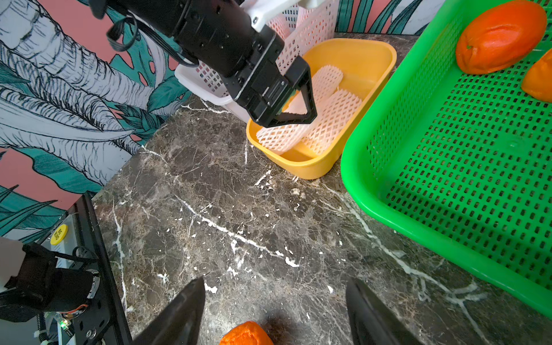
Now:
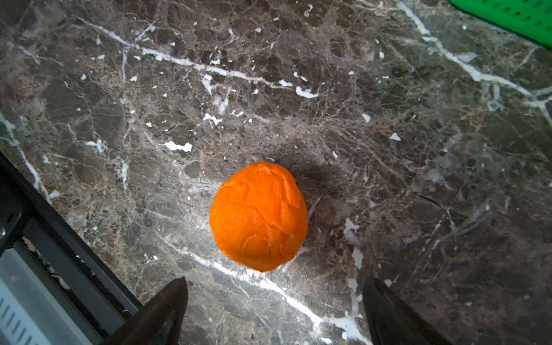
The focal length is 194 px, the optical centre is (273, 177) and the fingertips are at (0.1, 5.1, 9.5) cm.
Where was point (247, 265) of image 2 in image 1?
out of view
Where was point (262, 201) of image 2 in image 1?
out of view
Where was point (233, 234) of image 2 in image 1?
out of view
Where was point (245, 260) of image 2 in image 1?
out of view
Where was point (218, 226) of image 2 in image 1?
out of view
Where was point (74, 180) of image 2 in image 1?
[144, 300]
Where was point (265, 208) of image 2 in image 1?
out of view
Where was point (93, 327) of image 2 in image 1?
out of view
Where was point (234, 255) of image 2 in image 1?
out of view
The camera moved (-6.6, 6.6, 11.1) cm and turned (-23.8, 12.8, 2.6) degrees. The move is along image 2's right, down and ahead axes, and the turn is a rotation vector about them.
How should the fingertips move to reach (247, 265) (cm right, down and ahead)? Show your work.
Same point in image 1: out of view, so can't triangulate
Depth ≈ 12.3 cm
Right of the camera ≈ -1.6 cm
Down from the camera ≈ 5.2 cm
Offset = (right, down, depth) − fingertips = (-1.6, 5.2, 12.3) − (0.1, 5.1, 9.5) = (-1.7, 0.1, 2.8) cm
Between the fingers? no
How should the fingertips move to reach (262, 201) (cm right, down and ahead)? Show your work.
Same point in image 1: out of view, so can't triangulate
Depth ≈ 11.2 cm
Right of the camera = (x − centre x) × depth / focal length = (262 − 273) × 11.2 / 194 = -0.6 cm
Down from the camera = (y − centre y) × depth / focal length = (201 − 177) × 11.2 / 194 = 1.4 cm
Offset = (right, down, depth) − fingertips = (-0.6, 1.4, 11.2) − (0.1, 5.1, 9.5) = (-0.7, -3.7, 1.7) cm
Between the fingers? no
